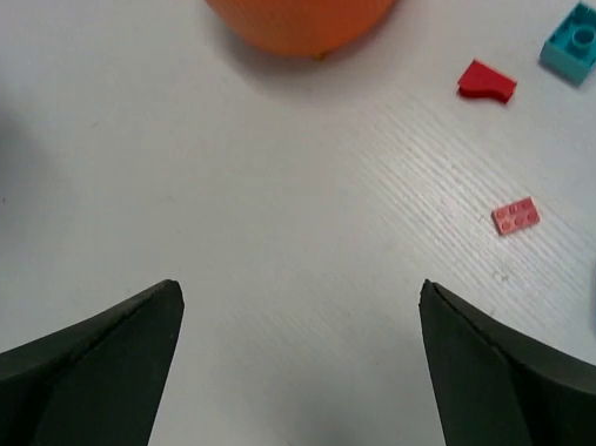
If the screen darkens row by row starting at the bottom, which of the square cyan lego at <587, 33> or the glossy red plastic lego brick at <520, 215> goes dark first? The glossy red plastic lego brick
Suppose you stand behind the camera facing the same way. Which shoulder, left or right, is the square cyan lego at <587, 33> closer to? Right
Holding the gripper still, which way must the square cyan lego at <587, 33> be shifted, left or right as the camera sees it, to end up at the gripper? Left
